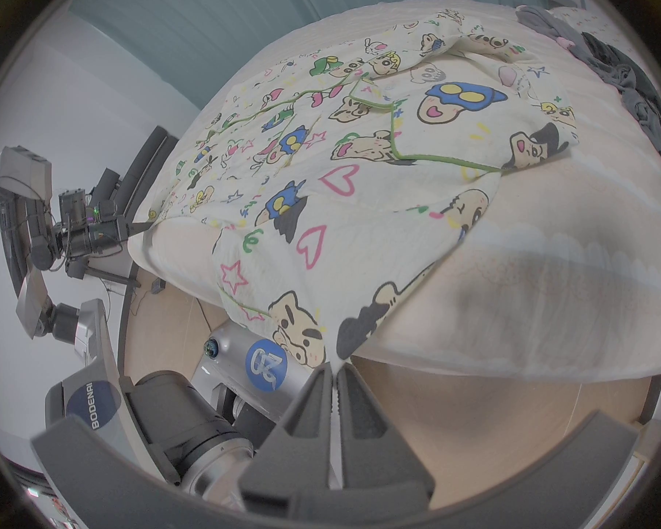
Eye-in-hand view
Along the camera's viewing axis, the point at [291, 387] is 27.8cm out.
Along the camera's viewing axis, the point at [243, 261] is 13.3cm out.
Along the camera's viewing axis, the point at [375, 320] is 8.1cm out.
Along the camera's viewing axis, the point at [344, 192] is 11.0cm out.
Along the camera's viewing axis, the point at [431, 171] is 9.6cm out.
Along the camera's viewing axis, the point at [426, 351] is 9.3cm out.
